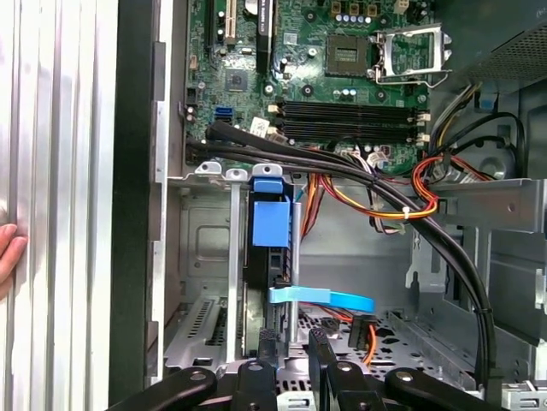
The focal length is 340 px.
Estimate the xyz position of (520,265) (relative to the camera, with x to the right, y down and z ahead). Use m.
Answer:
(0.205, 0.047, 0.278)

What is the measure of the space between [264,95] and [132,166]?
0.641 feet

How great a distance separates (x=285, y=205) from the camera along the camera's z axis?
0.199m

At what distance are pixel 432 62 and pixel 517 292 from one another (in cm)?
22.5

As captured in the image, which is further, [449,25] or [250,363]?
[449,25]

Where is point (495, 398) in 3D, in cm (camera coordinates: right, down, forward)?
(13.1, 11.2, 19.8)

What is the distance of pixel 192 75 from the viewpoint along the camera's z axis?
331 millimetres

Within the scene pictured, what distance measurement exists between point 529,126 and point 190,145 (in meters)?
0.345

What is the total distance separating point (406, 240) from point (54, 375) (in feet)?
1.310

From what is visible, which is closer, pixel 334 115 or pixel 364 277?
pixel 334 115

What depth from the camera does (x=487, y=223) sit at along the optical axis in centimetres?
25.3

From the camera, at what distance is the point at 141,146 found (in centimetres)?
17.7

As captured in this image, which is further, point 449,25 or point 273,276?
point 449,25

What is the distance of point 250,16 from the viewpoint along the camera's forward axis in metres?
0.333

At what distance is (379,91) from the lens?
0.343 metres

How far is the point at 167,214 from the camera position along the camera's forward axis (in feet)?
0.959

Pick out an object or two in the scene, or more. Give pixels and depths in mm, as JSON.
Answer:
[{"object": "disk", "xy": [273, 243], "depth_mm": 199}]

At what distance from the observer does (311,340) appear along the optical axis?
148 millimetres
